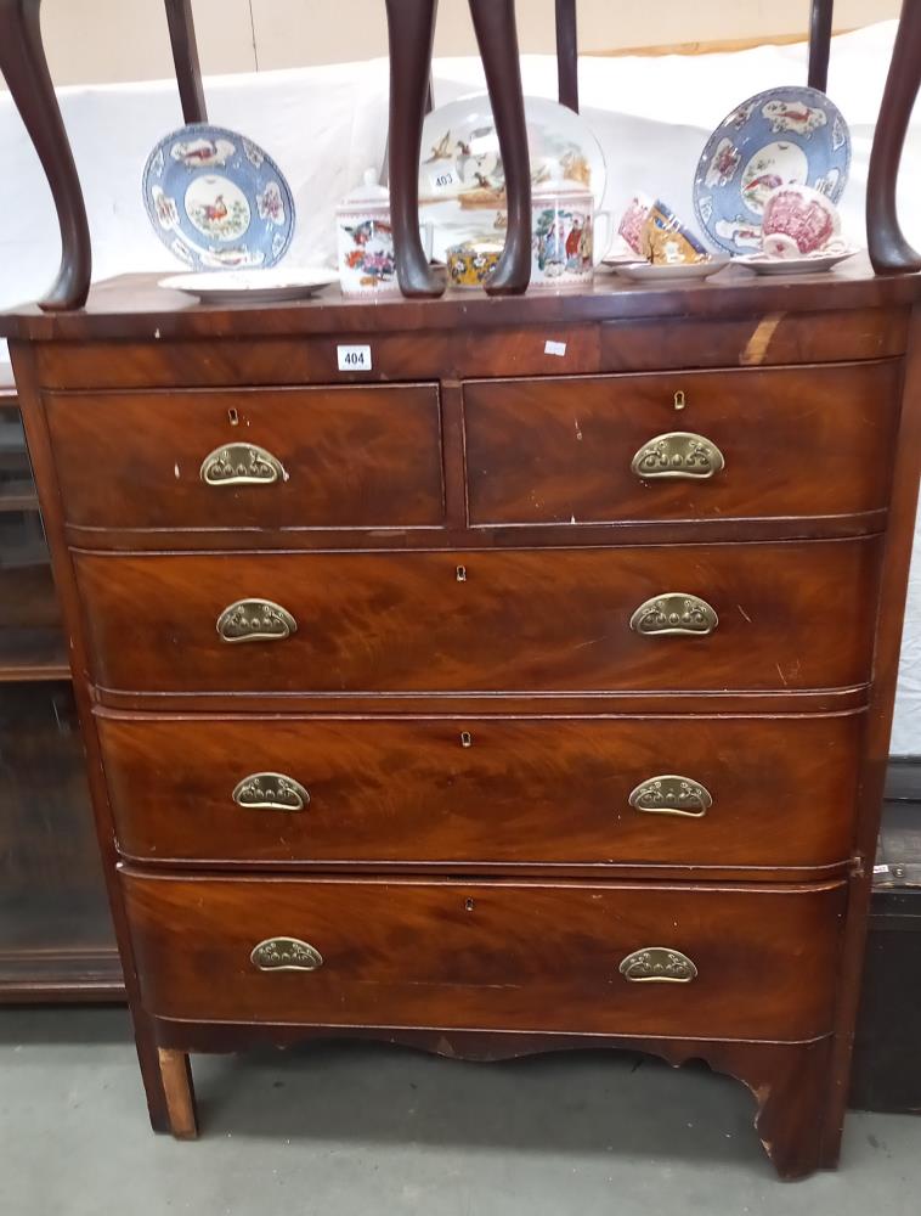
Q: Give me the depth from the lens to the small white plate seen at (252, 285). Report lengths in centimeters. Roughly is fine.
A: 194 cm
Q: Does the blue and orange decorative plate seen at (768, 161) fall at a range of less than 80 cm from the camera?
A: no
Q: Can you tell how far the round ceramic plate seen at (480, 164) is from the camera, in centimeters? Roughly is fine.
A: 211 cm
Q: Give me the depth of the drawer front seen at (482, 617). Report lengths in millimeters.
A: 1939 mm
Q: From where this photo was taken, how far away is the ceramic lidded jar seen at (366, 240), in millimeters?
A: 1963 mm
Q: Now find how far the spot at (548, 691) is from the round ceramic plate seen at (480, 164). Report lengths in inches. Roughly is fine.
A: 27 in
